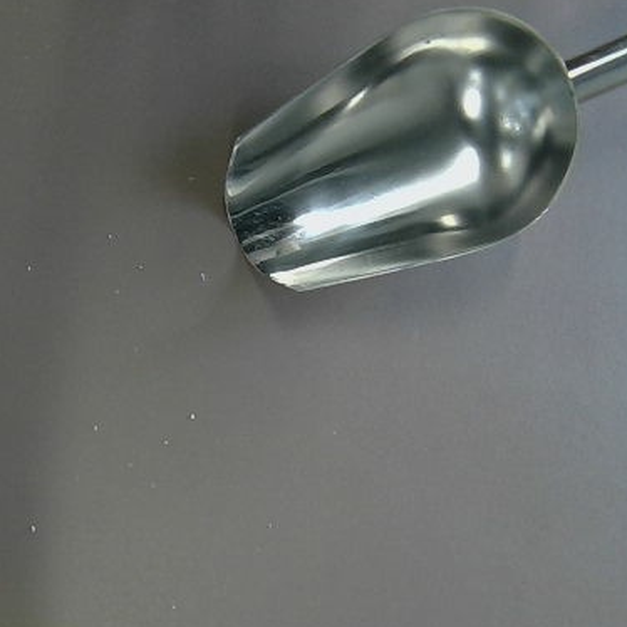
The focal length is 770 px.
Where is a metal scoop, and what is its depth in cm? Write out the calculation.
Pixel: (401, 150)
Edges: (453, 11), (554, 197)
Apparent size = √((554 − 453)² + (197 − 11)²) = 212 px
Actual size ≈ 8.7 cm
Distance from the camera = focal length × actual size ÷ apparent size = 770 × 8.7 ÷ 212 = 31.6 cm
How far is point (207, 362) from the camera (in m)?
0.35
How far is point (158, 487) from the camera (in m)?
0.35
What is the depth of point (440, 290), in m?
0.36
